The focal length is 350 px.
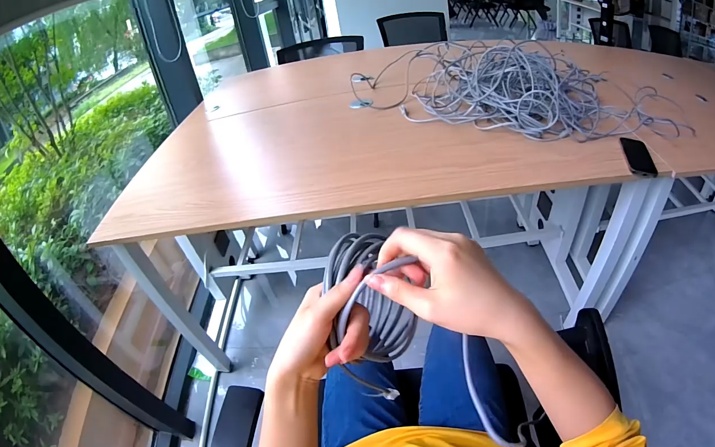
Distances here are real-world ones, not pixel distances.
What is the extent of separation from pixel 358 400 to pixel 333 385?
62 millimetres

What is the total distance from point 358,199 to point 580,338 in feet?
1.60

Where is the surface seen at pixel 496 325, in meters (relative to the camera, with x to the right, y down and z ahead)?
(0.099, 0.073, 0.230)

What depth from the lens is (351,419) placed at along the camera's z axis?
535 mm

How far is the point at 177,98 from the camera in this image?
1.33 metres

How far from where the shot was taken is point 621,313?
1.07 m

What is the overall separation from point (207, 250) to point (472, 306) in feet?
3.65

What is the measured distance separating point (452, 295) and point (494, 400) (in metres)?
0.42

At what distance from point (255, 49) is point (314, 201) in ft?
7.20

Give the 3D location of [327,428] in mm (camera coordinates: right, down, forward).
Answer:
(-56, 365, 549)

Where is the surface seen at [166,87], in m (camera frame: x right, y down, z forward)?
(-0.851, -0.598, 1.306)

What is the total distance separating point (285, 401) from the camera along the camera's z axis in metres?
0.29

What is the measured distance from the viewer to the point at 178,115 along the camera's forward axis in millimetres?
1377

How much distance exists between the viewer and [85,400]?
850 mm

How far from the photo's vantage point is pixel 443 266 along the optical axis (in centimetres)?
23.8

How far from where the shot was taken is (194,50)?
6.48 m

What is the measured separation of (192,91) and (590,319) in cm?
157.3

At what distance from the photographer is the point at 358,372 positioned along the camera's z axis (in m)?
0.61
